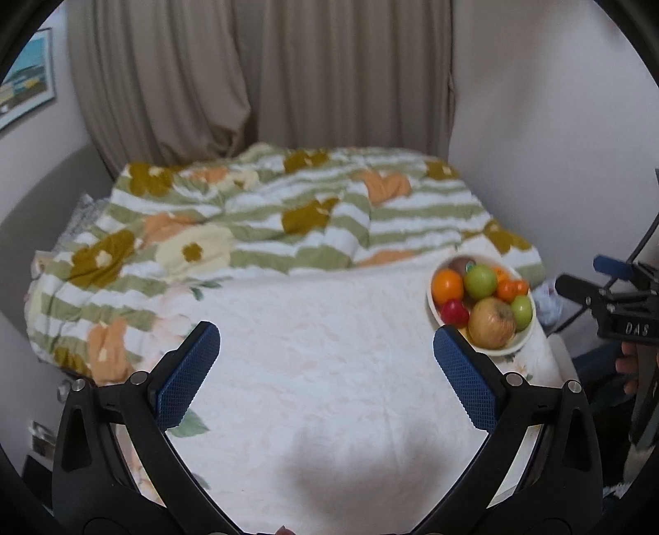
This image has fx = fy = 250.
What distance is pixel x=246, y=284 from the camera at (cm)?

41 centimeters.

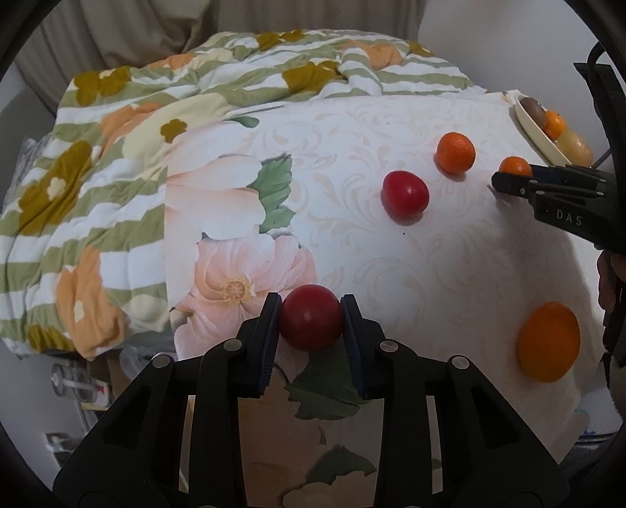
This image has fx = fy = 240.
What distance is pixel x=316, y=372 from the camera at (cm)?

11 centimeters.

